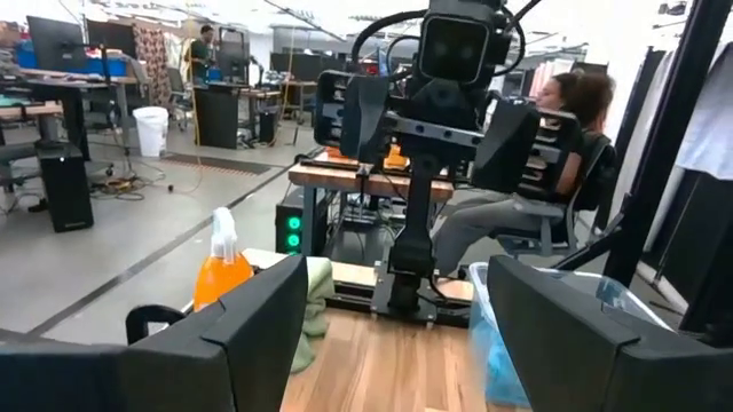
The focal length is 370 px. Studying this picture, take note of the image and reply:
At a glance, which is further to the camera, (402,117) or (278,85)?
(278,85)

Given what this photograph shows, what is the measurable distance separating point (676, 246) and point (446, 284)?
9.229 ft

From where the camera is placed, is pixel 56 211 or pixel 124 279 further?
pixel 56 211

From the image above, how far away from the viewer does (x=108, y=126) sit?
15.198 feet

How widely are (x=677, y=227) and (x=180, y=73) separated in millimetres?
6076

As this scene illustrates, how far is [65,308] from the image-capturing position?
199.0 cm

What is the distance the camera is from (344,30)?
5389 millimetres

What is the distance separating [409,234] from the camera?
66.9 cm

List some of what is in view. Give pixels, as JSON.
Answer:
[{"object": "person", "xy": [490, 215]}]

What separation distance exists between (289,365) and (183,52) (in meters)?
6.245

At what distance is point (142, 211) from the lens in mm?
3341

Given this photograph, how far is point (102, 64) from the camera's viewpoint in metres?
4.054

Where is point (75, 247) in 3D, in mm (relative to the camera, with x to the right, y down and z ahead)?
(-2099, 277, 2621)

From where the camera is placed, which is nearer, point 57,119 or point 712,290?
point 712,290

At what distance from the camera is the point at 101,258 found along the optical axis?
99.18 inches

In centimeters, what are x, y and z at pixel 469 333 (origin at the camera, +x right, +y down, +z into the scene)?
(18.5, 23.0, 68.4)

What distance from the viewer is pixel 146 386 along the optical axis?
0.039 m

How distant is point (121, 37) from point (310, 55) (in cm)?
247.5
